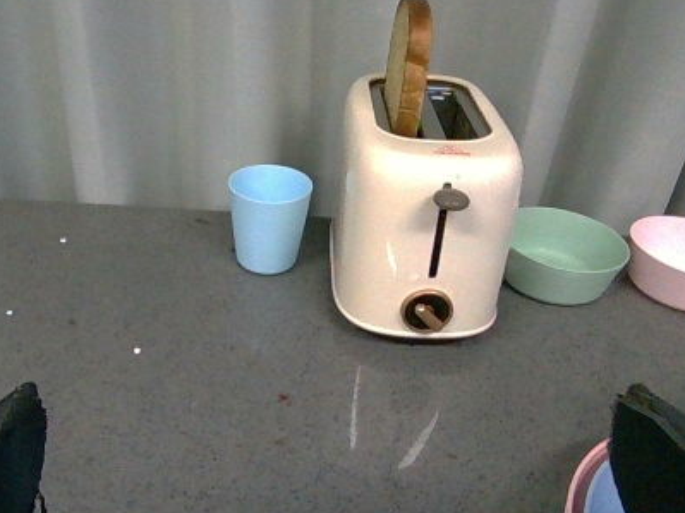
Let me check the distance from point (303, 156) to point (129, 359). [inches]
The distance of point (303, 156) from point (129, 359) is about 11.5 inches.
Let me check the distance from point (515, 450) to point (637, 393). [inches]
The distance of point (515, 450) from point (637, 393) is about 15.7 inches.
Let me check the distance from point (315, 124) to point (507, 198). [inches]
The distance of point (315, 124) from point (507, 198) is about 9.9 inches.
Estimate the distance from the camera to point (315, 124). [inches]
The photo places point (315, 124) at a depth of 26.9 inches.
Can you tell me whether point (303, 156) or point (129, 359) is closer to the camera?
Out of point (303, 156) and point (129, 359), closest to the camera is point (129, 359).
